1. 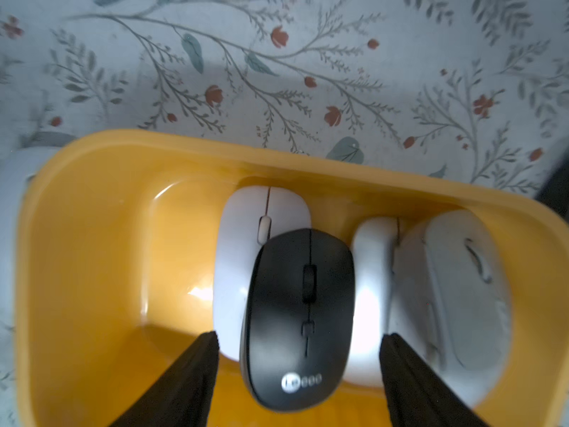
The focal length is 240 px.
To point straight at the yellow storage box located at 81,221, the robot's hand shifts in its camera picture up.
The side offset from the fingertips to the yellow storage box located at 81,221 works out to 10.8 cm left.
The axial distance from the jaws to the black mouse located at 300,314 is 1.9 cm.
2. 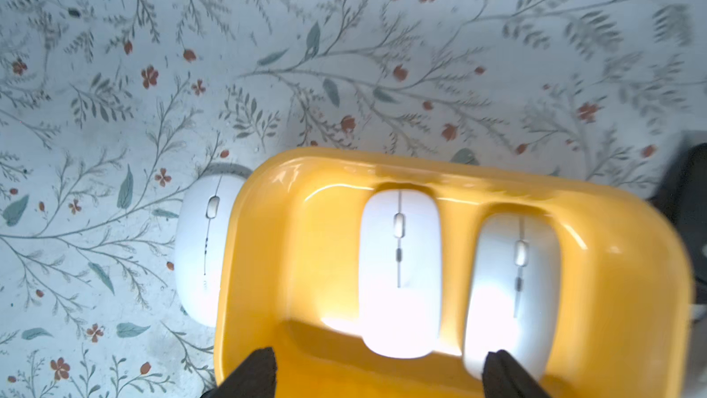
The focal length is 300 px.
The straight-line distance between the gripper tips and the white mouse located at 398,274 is 10.5 cm.
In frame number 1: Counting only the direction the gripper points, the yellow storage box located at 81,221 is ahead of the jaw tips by 3.8 cm.
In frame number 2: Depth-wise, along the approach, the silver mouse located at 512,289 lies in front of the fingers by 8.6 cm.
